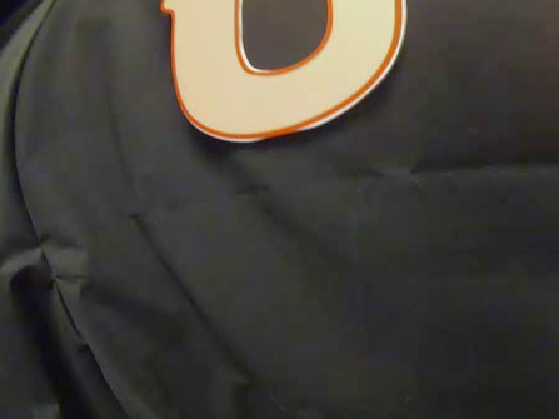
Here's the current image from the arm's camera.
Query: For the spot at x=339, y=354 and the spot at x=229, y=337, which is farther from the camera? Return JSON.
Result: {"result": "spot at x=229, y=337"}
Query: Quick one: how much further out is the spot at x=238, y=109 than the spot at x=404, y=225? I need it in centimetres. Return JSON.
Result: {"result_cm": 5.9}
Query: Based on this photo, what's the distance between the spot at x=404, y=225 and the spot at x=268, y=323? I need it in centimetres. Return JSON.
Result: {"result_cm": 23.6}
